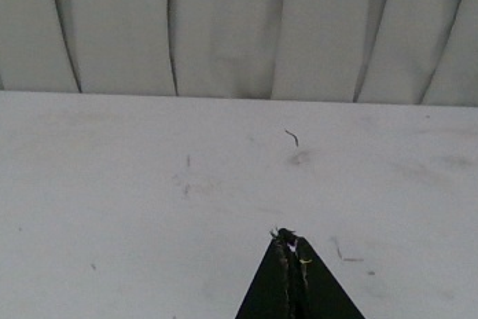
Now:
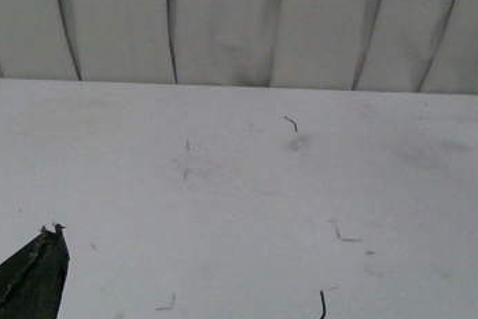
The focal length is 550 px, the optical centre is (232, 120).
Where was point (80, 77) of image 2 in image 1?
[80, 90]
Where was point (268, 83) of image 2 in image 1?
[269, 95]
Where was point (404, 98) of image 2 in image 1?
[406, 111]
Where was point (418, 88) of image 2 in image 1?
[419, 101]
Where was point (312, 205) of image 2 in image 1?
[313, 223]
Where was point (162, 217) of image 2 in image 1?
[163, 236]
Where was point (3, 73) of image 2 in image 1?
[3, 86]
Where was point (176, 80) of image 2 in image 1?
[177, 92]
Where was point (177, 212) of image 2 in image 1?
[178, 230]
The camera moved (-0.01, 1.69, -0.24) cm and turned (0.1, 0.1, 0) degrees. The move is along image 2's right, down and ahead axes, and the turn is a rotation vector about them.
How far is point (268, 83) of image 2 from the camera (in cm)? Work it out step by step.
Same point in image 1: (269, 95)
Lens distortion: small
With the camera's turn undone = (269, 95) rotated by (-0.1, -0.1, 0) degrees = (268, 96)
Shift in y = 96 - 83 = 13 px
Pixels from centre = 96 - 120 = -24 px
Depth = (focal length * move down - pixels from centre * move ahead) / shift = (550 * 1.69 - (-24) * (-0.24)) / 13 = (929.5 - 5.76) / 13 = 923.74 / 13 = 71.1 cm
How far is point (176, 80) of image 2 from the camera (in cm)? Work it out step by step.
Same point in image 1: (177, 92)
Lens distortion: small
With the camera's turn undone = (177, 92) rotated by (-0.1, -0.1, 0) degrees = (176, 93)
Shift in y = 93 - 80 = 13 px
Pixels from centre = 93 - 120 = -27 px
Depth = (focal length * move down - pixels from centre * move ahead) / shift = (550 * 1.69 - (-27) * (-0.24)) / 13 = (929.5 - 6.48) / 13 = 923.02 / 13 = 71.0 cm
